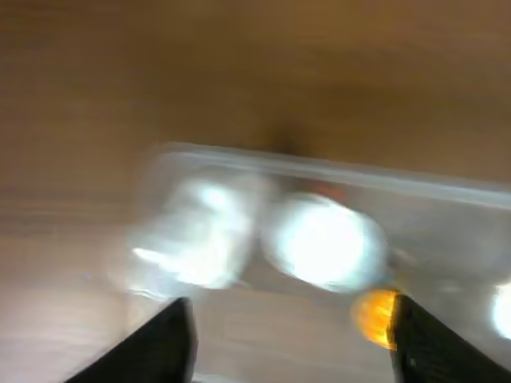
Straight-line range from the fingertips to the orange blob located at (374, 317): 21.2 cm.
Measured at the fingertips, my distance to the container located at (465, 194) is 21.6 cm.
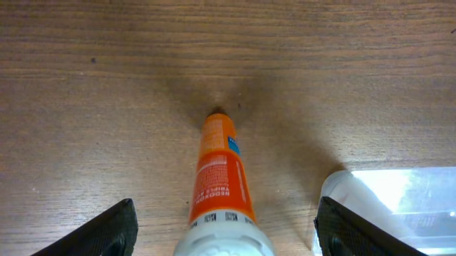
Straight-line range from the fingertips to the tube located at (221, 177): 1.4 cm.
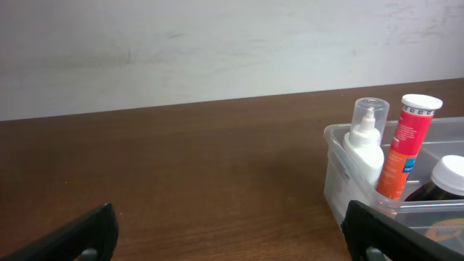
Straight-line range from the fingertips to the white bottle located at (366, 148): 20.3 cm.
